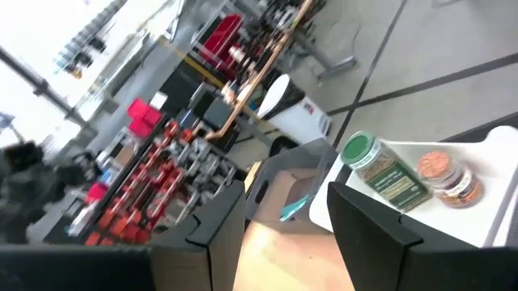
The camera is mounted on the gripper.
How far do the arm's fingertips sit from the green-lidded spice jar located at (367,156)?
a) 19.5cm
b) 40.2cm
a) 19.5cm
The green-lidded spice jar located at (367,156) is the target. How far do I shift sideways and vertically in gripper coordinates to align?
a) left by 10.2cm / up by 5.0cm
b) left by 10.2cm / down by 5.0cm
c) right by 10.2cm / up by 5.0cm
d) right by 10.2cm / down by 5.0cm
d) right by 10.2cm / down by 5.0cm
